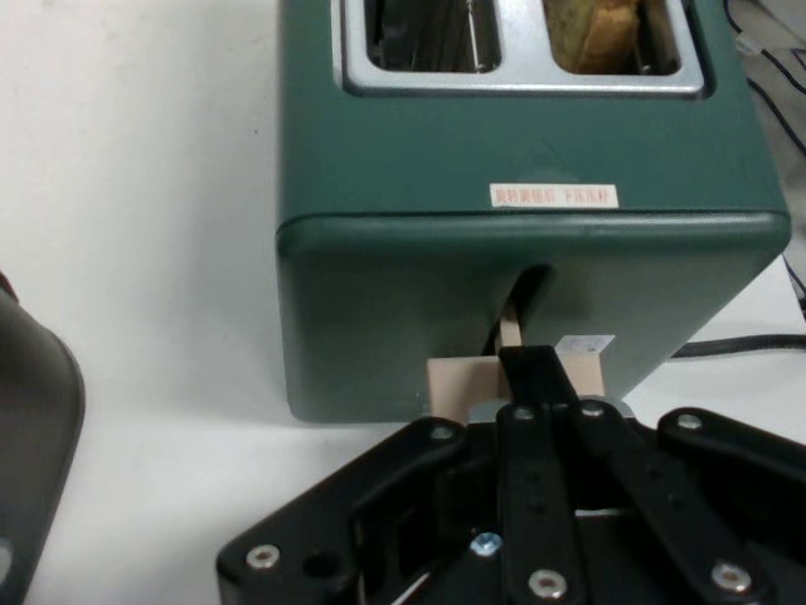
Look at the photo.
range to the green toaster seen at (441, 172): 18 cm
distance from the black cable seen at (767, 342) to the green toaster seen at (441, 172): 24 cm
